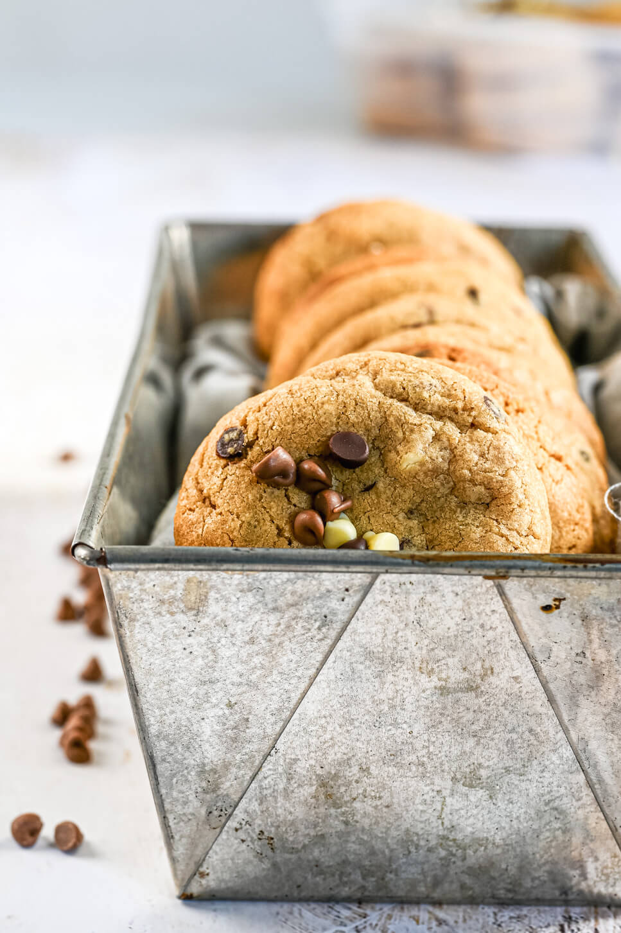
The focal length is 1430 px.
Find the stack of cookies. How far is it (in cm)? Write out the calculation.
Position in the image: (399, 403)
Endpoints: (228, 414), (596, 429)
Size in the image = √((596 - 228)² + (429 - 414)²) = 368 px
Real size ≈ 7.4 cm
Depth = focal length · real size / size in the image = 1430 · 7.4 / 368 = 28.8 cm
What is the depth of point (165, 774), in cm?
28.7
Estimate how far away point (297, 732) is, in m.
0.280
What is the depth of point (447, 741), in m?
0.281
